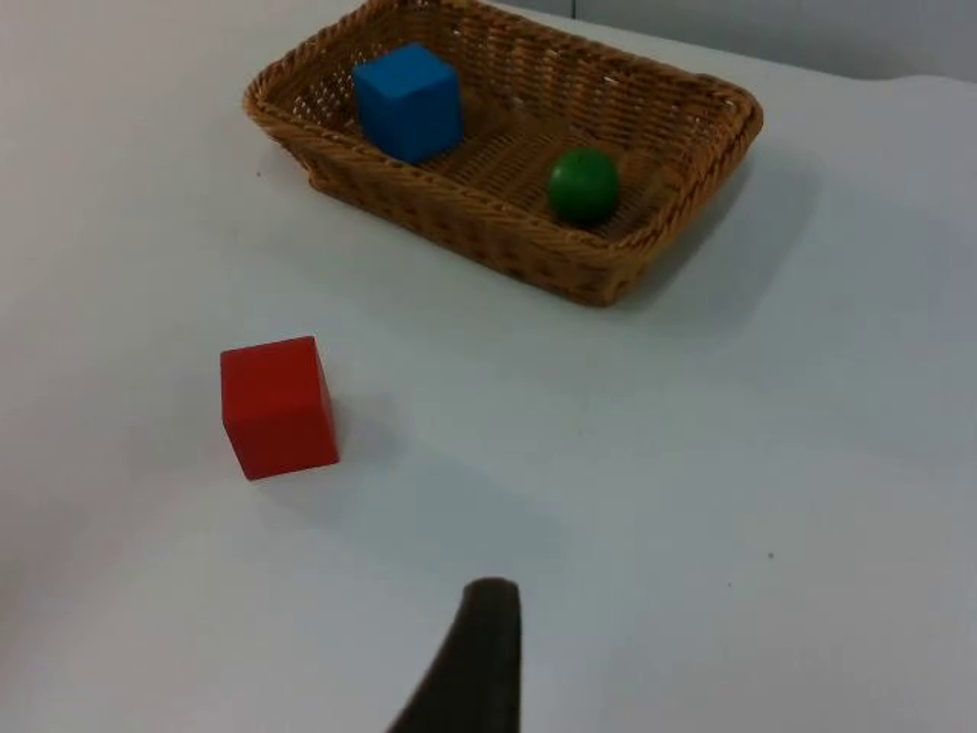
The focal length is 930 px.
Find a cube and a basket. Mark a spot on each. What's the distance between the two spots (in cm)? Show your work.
Cube: pixel (278, 408), depth ≈ 43.4 cm
Basket: pixel (457, 214), depth ≈ 52.6 cm
Offset across the image ≈ 13.5 cm
Depth offset = 52.6 − 43.4 = 9.2 cm
Straight-line distance = √(offset across the image² + depth offset²) = √(13.5² + 9.2²) = 16.3 cm
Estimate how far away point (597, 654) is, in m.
0.404
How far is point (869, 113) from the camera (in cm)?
66.2
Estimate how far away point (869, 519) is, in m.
0.443
